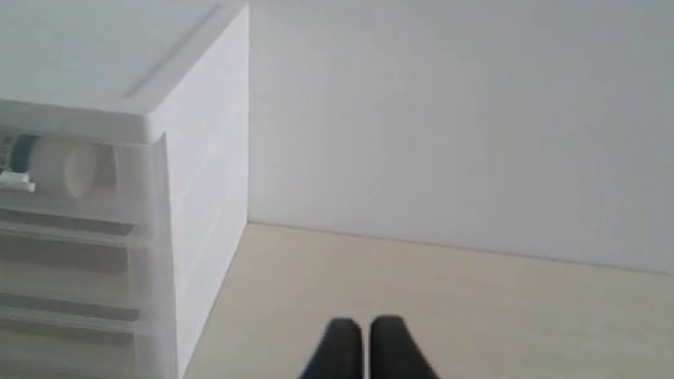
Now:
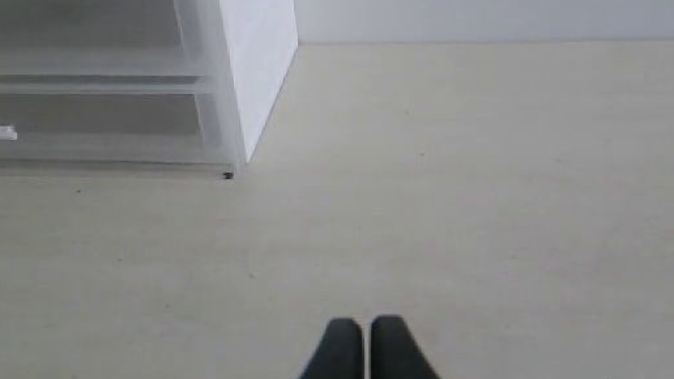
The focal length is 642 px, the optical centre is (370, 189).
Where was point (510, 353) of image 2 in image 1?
out of view
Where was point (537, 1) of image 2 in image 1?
[476, 217]
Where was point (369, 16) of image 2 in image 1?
[318, 207]
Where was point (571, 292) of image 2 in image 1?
out of view
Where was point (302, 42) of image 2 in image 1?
[251, 221]
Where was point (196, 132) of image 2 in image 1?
[130, 358]
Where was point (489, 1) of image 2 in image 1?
[432, 210]
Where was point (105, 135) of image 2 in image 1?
[36, 350]
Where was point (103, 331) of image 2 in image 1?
out of view
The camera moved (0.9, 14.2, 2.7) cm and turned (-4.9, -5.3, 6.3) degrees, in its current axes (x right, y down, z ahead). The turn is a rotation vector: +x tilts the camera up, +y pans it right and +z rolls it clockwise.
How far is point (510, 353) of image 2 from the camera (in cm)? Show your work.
In image 1: out of view, so can't triangulate
Depth by eye ~ 34.1 cm
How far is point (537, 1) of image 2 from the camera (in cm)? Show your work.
In image 1: (476, 217)
Lens distortion: small
Without the rotation = (476, 217) rotated by (4.9, 5.3, -6.3) degrees = (538, 147)
Shift in y = 147 - 1 = 146 px
Pixels from centre = 147 - 189 = -42 px
Depth = (focal length * move down - pixels from centre * move ahead) / shift = (642 * 14.2 - (-42) * 2.7) / 146 = (9116.4 - (-113.4)) / 146 = 9229.8 / 146 = 63.2 cm
